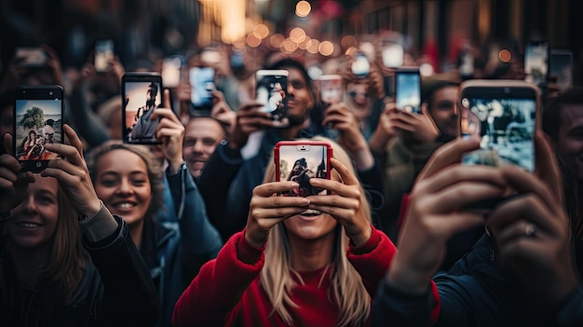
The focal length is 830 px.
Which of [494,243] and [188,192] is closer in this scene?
[494,243]

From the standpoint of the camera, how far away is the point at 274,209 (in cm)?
241

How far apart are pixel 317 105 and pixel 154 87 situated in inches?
95.0

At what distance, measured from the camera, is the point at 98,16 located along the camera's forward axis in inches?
1123

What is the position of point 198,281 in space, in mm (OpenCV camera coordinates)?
(-302, 386, 2719)

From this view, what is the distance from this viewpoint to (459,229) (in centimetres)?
186

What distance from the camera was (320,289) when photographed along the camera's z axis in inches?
119

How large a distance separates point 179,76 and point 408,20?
29.0m

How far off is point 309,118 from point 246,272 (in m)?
2.89

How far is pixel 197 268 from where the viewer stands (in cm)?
356

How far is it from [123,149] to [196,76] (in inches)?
82.5

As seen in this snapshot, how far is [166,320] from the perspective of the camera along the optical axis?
134 inches

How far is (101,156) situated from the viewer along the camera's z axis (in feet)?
12.5

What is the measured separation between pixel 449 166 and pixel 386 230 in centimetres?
216

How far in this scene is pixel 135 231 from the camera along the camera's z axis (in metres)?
3.65

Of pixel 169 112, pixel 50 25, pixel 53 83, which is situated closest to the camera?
pixel 169 112

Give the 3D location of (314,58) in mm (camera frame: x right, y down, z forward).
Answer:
(603, -2779, 22000)

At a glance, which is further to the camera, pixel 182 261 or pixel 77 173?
pixel 182 261

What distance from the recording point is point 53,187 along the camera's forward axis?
123 inches

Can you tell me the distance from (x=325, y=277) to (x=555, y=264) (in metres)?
1.33

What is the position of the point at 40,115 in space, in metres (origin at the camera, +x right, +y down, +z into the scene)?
(-0.82, -0.16, 2.73)

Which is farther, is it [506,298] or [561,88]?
[561,88]

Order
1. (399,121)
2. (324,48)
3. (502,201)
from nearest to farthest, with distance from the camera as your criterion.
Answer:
(502,201)
(399,121)
(324,48)
